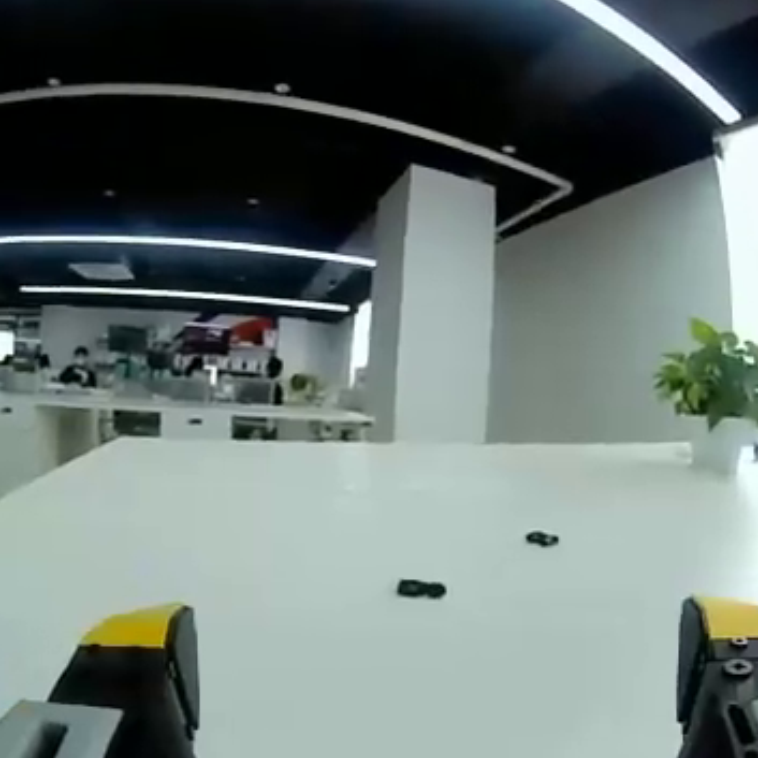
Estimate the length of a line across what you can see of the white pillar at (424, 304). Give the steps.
Actual size ≈ 88.7 cm
Edge pixels: (374, 302), (490, 308)
Size in pixels = √((490 − 374)² + (308 − 302)²) = 116 px
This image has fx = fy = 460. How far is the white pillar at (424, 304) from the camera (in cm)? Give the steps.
Depth = focal length × actual size ÷ size in pixels = 460 × 88.7 ÷ 116 = 351.7 cm
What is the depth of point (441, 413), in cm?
326.1
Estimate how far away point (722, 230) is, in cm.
213.3
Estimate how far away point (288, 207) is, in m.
3.970
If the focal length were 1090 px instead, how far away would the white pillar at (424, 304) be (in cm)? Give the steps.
Depth = focal length × actual size ÷ size in pixels = 1090 × 88.7 ÷ 116 = 833.5 cm
